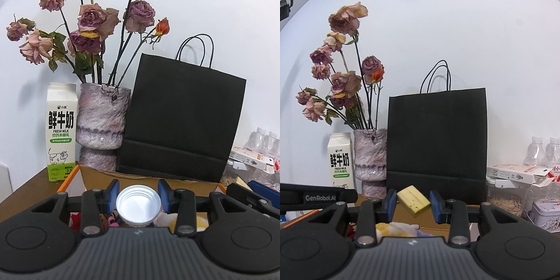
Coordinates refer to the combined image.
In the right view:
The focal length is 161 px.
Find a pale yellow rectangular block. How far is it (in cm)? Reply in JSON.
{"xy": [413, 200], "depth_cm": 14.0}
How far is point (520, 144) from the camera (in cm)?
37.9
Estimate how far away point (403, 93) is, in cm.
49.7
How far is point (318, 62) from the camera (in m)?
0.320
